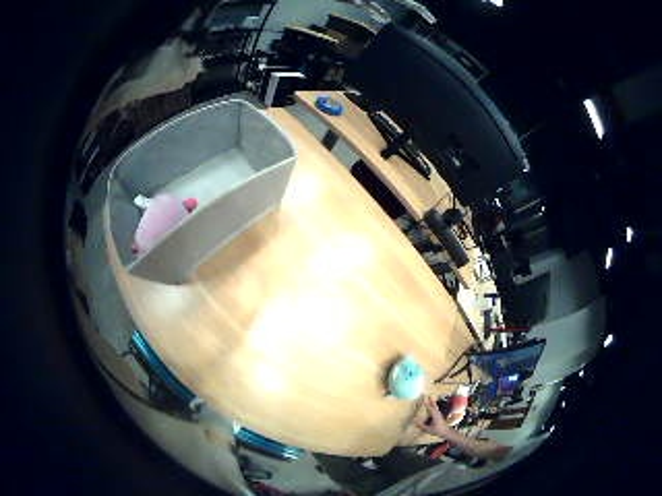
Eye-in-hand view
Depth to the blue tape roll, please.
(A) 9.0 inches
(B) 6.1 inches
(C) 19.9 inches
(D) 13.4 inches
(C) 19.9 inches
